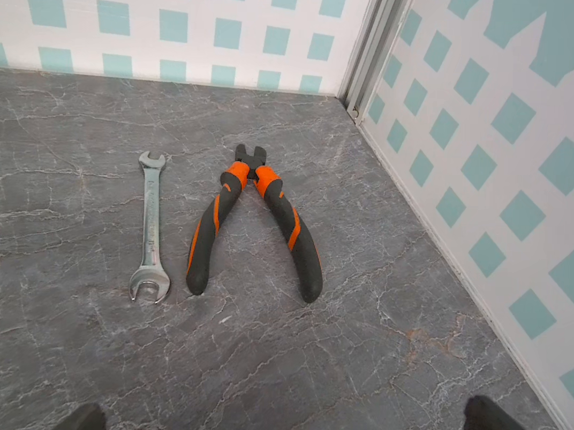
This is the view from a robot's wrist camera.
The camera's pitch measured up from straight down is 49 deg.
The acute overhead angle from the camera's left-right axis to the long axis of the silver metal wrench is 76 deg.
